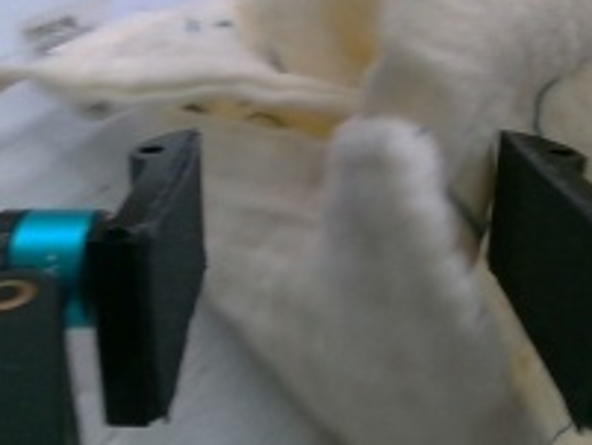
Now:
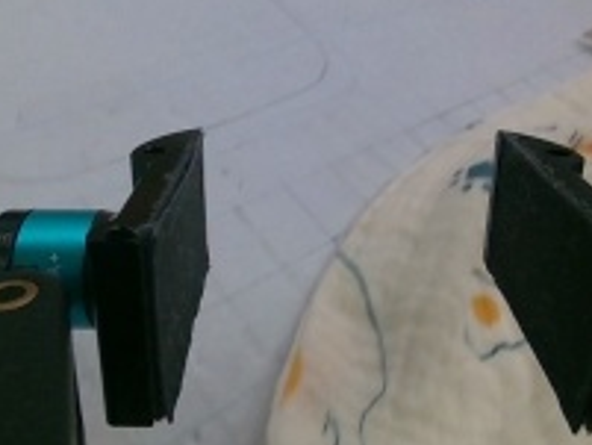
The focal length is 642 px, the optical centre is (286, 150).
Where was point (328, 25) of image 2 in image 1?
out of view
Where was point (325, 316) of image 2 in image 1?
hidden
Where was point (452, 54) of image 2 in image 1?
out of view
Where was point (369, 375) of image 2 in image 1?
hidden
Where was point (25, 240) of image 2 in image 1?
on the gripper
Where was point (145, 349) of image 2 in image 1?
on the gripper
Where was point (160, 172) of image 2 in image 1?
on the gripper
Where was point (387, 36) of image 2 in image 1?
out of view
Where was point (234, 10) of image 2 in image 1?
out of view
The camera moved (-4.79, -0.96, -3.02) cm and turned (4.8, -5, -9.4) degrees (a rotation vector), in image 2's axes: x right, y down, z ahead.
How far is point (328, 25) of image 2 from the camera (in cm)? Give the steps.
Same point in image 1: out of view, so can't triangulate
Depth ≈ 27.6 cm
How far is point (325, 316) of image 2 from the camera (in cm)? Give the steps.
Same point in image 1: hidden, so can't triangulate
Depth ≈ 17.3 cm
